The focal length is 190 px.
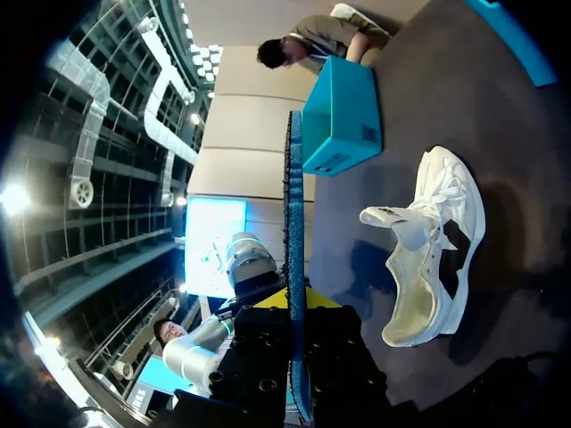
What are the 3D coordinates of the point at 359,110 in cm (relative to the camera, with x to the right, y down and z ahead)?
(15.5, -27.6, 39.9)

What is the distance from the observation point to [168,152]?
170.24 inches

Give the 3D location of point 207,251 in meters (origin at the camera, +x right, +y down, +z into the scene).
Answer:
(-0.929, 0.324, 1.747)

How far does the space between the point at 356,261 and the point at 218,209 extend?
1.598 meters

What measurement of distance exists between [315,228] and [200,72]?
6354mm

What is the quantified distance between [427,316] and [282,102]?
262.2 cm

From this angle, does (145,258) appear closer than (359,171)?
No

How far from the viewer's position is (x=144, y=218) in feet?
13.834

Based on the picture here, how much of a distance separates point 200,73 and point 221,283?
20.092 ft

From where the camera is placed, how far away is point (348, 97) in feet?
1.285

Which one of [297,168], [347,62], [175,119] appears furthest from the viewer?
[175,119]

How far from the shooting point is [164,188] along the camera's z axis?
4579 millimetres

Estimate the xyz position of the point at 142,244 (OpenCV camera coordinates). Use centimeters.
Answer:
(-474.4, 77.5, 422.8)

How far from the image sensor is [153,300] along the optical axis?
4.214m

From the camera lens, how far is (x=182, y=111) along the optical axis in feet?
14.933

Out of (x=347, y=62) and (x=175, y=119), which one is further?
(x=175, y=119)

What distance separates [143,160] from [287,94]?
4.481m

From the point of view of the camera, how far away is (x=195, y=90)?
449.1cm

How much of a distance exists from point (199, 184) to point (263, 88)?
4.971 feet

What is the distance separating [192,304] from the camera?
552.1 cm

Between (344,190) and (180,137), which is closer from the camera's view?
(344,190)

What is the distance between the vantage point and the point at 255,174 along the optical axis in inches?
80.31

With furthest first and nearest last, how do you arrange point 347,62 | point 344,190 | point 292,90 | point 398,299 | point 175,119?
point 175,119 → point 292,90 → point 344,190 → point 347,62 → point 398,299
